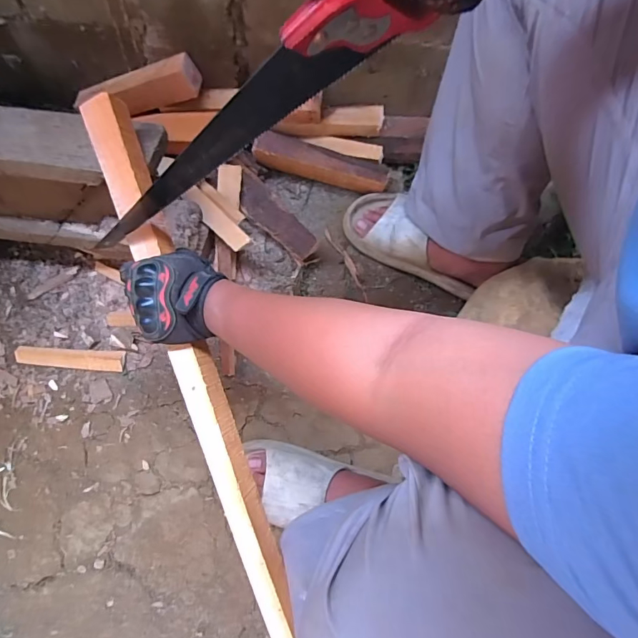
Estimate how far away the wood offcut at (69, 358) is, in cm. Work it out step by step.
Edge pixels: (14, 357), (124, 362)
Real size ≈ 18.6 cm
Apparent size = √((124 - 14)² + (362 - 357)²) = 110 px
Focal length ≈ 420 px
Depth = focal length × real size / apparent size = 420 × 18.6 / 110 = 71.0 cm
